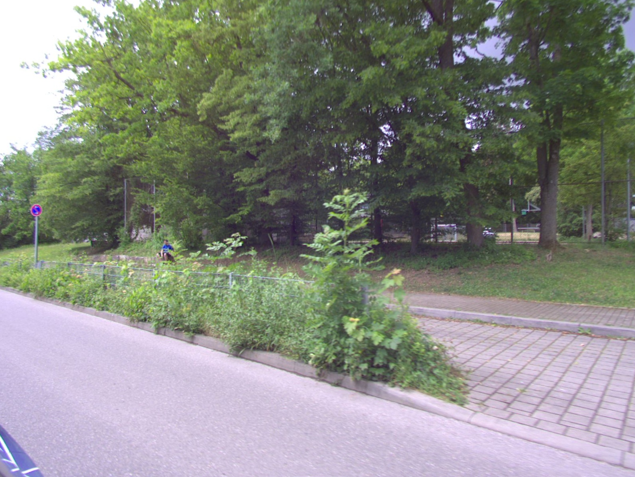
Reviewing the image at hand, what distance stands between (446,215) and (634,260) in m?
5.48

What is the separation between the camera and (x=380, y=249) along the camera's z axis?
15503mm

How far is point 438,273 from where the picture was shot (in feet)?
38.1

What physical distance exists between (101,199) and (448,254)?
24313 millimetres

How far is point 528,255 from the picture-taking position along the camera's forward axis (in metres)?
12.1

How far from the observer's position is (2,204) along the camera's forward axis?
5299 centimetres

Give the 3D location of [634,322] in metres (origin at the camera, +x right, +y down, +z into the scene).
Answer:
(4.97, 1.27, 6.29)

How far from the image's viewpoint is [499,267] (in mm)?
11498

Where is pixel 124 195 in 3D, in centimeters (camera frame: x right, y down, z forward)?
(-1304, -280, 2670)

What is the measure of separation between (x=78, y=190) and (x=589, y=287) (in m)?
27.4

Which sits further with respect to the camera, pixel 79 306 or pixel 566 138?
pixel 566 138

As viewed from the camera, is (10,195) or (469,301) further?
(10,195)

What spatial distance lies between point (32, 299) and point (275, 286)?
29.4 feet

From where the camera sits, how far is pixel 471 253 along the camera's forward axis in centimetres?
1289

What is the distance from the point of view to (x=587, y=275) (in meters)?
10.3

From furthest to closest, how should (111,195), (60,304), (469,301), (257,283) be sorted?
1. (111,195)
2. (60,304)
3. (469,301)
4. (257,283)

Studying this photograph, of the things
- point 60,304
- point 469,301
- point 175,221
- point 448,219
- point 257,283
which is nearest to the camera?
point 257,283

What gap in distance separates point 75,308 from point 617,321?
1076cm

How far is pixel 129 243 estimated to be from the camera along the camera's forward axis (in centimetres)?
2522

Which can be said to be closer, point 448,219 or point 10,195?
point 448,219

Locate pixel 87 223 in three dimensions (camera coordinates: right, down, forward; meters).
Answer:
(-14.65, -0.92, 25.17)

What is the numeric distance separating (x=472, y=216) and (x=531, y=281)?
10.9ft

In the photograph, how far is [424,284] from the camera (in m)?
11.0
